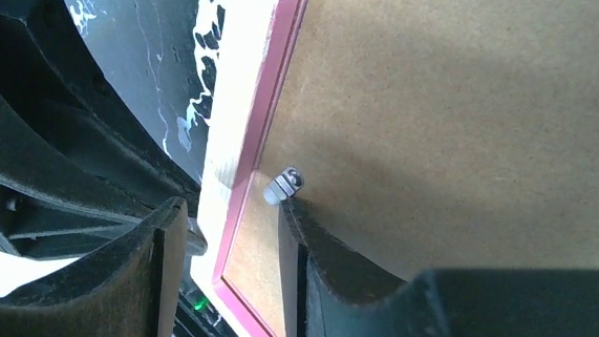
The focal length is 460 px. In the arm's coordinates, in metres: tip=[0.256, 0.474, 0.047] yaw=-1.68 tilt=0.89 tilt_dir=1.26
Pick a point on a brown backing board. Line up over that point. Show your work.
Brown backing board: pixel (486, 123)
Where the gripper would land: (264, 186)
Error right in the picture ≈ 0.058 m
Error up in the picture ≈ 0.060 m
Picture right, in the arm's axes = (cos(yaw), sin(yaw)) = (cos(-1.68), sin(-1.68)) = (-0.109, -0.994)
Picture up, in the arm's axes = (-sin(yaw), cos(yaw)) = (0.994, -0.109)
Move = error right × picture right + error up × picture up = 0.058 × (-0.109, -0.994) + 0.060 × (0.994, -0.109) = (0.053, -0.064) m
New position = tip + move = (0.256, 0.474) + (0.053, -0.064) = (0.309, 0.410) m
Distance to move = √(0.053² + (-0.064)²) = 0.083 m
Lined up before moving (within 0.02 m)? 0.083 ≥ 0.02, so no
